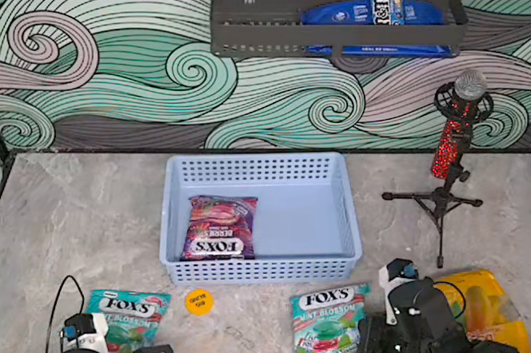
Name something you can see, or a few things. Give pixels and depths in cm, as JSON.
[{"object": "blue package in shelf", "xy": [349, 11], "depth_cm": 94.9}, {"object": "red microphone on tripod", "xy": [461, 104], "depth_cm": 97.7}]
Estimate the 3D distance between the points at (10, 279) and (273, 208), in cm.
49.6
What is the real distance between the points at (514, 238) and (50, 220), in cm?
88.8
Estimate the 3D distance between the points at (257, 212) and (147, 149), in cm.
30.2
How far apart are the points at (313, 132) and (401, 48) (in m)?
0.363
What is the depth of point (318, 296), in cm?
96.3
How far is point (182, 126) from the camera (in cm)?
122.1
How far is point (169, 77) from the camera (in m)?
1.146
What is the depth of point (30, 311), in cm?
100.0
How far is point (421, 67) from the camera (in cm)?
112.5
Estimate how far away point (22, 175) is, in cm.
120.1
